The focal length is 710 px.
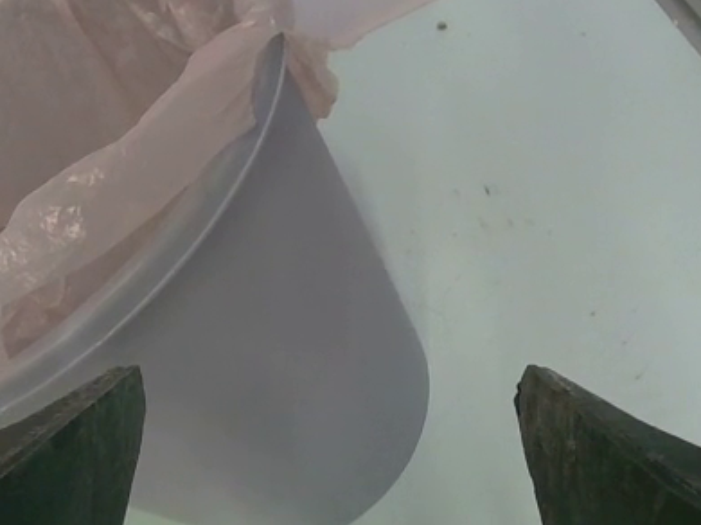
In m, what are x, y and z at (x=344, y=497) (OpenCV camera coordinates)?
(-0.004, 0.131, 0.386)

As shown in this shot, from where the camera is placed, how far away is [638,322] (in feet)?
1.37

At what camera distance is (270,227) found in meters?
0.24

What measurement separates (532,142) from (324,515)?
0.30m

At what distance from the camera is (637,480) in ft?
0.30

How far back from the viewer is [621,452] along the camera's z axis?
0.10 metres

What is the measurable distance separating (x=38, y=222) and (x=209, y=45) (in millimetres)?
86

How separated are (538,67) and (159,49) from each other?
0.32 metres

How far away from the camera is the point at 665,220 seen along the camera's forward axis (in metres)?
0.45

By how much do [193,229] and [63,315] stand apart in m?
0.04

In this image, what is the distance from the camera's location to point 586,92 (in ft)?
1.74

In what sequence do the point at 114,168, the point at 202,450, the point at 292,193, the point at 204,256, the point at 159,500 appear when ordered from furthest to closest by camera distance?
the point at 159,500 → the point at 202,450 → the point at 292,193 → the point at 204,256 → the point at 114,168

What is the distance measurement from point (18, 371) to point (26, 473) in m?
0.10

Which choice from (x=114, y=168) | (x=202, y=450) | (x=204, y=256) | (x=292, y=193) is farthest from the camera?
(x=202, y=450)

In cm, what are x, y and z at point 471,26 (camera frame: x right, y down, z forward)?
(10.4, -20.3, 62.1)

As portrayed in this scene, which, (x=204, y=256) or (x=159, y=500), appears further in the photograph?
(x=159, y=500)

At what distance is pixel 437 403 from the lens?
1.437 ft

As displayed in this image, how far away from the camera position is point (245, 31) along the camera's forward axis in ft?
0.75

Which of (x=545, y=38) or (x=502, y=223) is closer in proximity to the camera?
(x=502, y=223)

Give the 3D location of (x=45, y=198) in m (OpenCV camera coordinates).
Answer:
(-0.077, -0.016, 0.176)

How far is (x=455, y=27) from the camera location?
628mm

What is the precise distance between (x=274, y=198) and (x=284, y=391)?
91 mm

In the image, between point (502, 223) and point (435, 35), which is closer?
point (502, 223)
